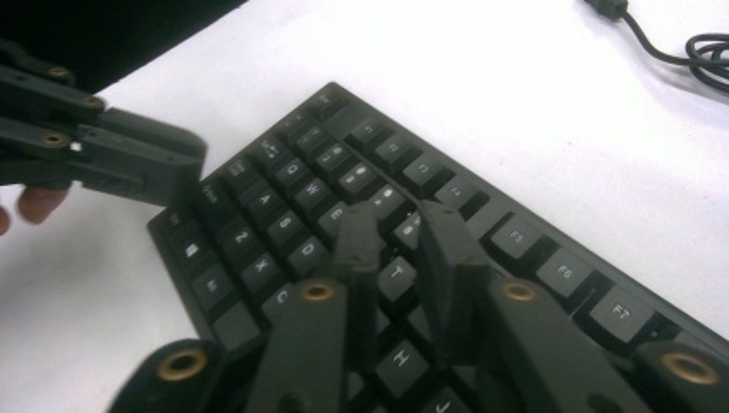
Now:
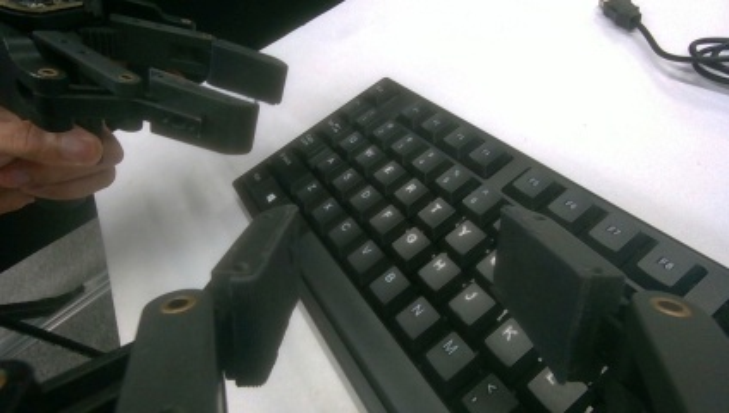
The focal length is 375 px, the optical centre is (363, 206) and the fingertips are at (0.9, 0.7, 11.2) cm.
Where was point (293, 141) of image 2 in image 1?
[219, 170]
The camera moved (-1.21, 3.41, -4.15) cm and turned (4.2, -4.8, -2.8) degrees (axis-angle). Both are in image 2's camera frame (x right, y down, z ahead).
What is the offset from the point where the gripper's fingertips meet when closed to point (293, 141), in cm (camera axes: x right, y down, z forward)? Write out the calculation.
Same point in image 1: (219, 170)
Lens distortion: small
Corrected for the turn = (219, 170) rotated by (-4.2, 4.8, 2.8) degrees = (256, 192)
Disparity in y = 192 − 141 = 51 px
Pixels from centre = 192 − 206 = -14 px
Depth = (focal length × move down − pixels from centre × move ahead) / disparity = (375 × 3.41 − (-14) × (-4.15)) / 51 = (1278.75 − 58.1) / 51 = 1220.65 / 51 = 23.9 cm
Right of the camera = (x − centre x) × depth / focal length = (293 − 363) × 23.9 / 375 = -4.5 cm
Down from the camera = (y − centre y) × depth / focal length = (141 − 206) × 23.9 / 375 = -4.1 cm
Offset = (right, down, depth) − fingertips = (-4.5, -4.1, 23.9) − (0.9, 0.7, 11.2) = (-5.4, -4.8, 12.7) cm
Would closing now pinch that exact spot? no
